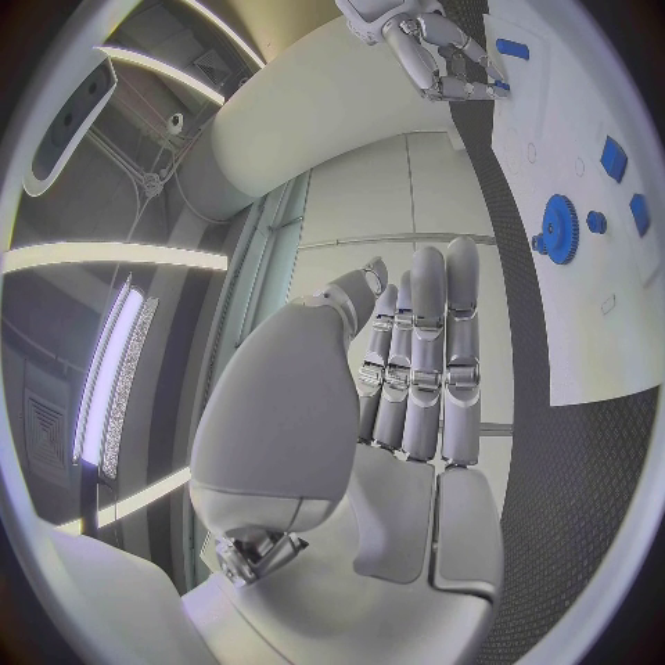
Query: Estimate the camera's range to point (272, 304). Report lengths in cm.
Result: ~165.9 cm
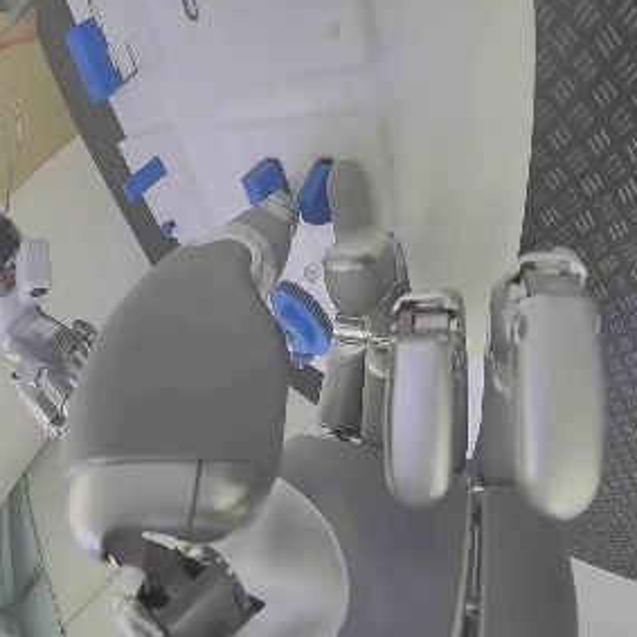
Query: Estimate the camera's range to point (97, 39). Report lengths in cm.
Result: ~17.6 cm
